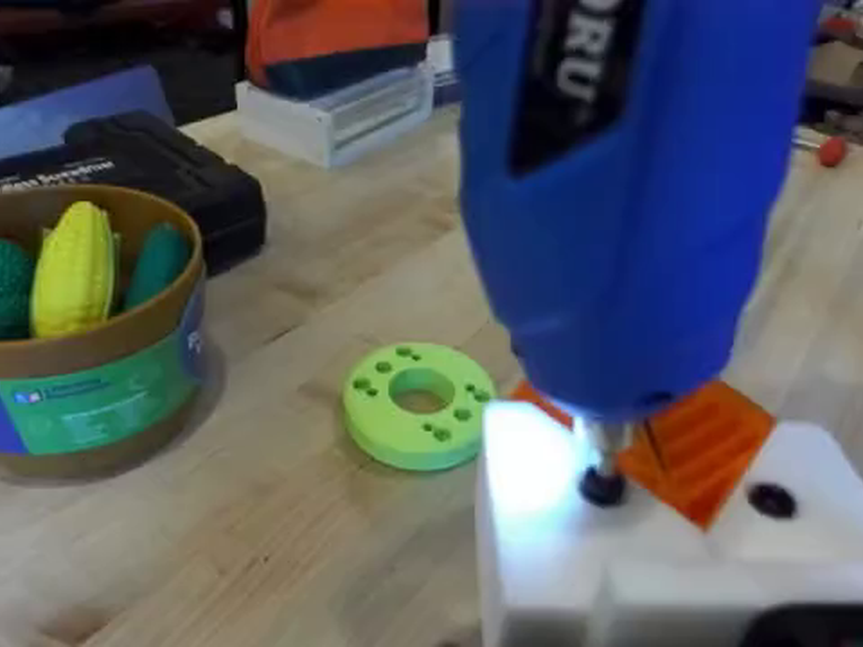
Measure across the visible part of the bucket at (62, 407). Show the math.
Physical size ≈ 15.0 cm
Opposite edges: (44, 189), (44, 477)
Size in the image = 477 - 189 = 288 px
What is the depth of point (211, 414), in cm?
36.8
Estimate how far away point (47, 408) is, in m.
0.28
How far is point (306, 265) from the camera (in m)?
0.49
